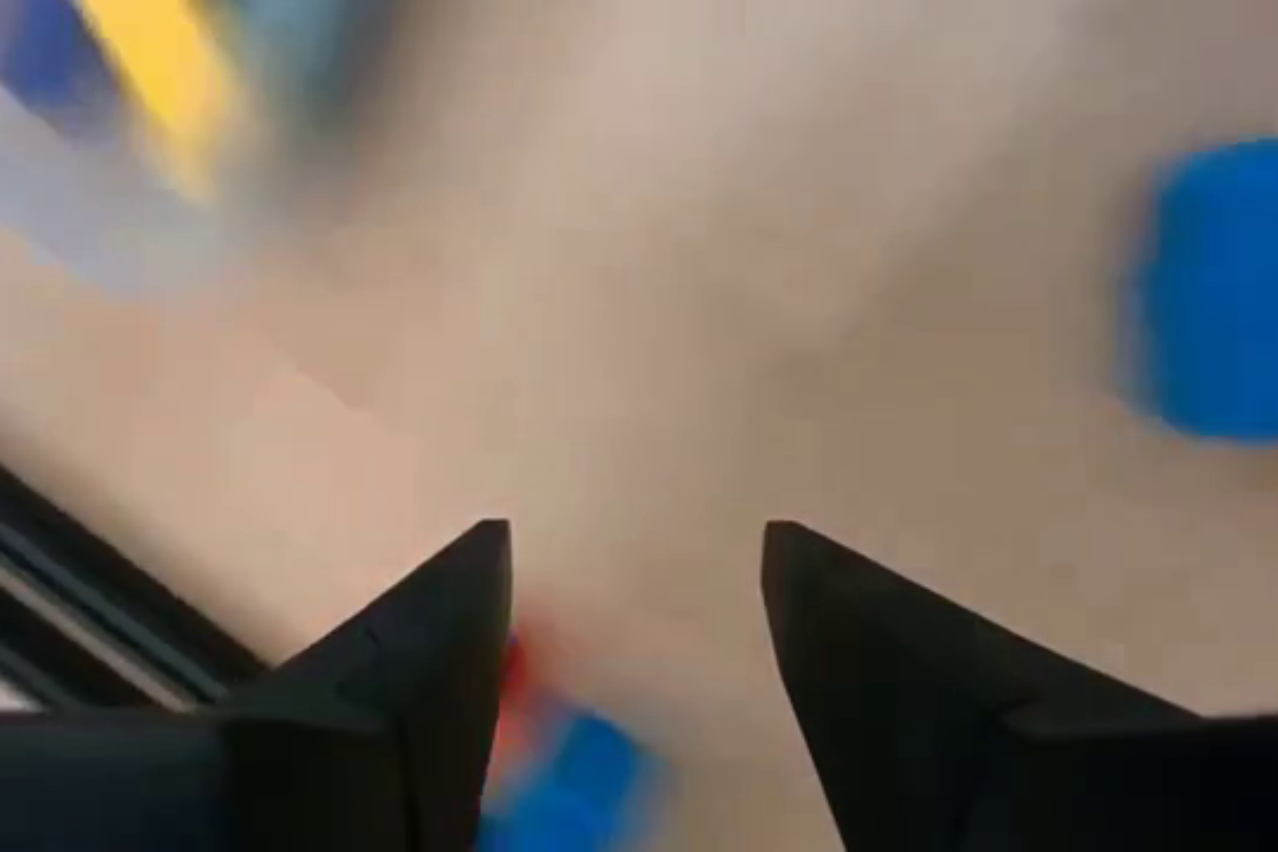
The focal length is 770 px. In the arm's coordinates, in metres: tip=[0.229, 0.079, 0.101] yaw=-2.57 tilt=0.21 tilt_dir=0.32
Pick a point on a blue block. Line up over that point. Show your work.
Blue block: at (1227, 285)
Spot straight below the gripper: (683, 388)
Gap right in the picture ≈ 0.108 m
Gap up in the picture ≈ 0.034 m
Picture right, in the arm's axes = (cos(yaw), sin(yaw)) = (cos(-2.57), sin(-2.57)) = (-0.841, -0.541)
Picture up, in the arm's axes = (-sin(yaw), cos(yaw)) = (0.541, -0.841)
Move = gap right · picture right + gap up · picture up = 0.108 · (-0.841, -0.541) + 0.034 · (0.541, -0.841) = (-0.072, -0.087) m
Target = tip + move = (0.229, 0.079) + (-0.072, -0.087) = (0.157, -0.008) m
Distance to move = √((-0.072)² + (-0.087)²) = 0.113 m
Lined up before moving (within 0.02 m)? 0.113 ≥ 0.02, so no
